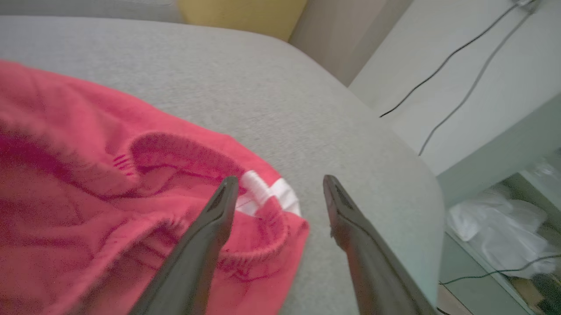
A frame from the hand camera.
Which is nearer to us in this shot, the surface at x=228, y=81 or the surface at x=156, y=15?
surface at x=228, y=81
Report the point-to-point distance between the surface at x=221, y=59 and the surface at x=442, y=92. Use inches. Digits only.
31.2
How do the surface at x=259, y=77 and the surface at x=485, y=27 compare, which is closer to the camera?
surface at x=259, y=77
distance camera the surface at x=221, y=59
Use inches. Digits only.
10.9
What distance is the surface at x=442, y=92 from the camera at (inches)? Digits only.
28.6
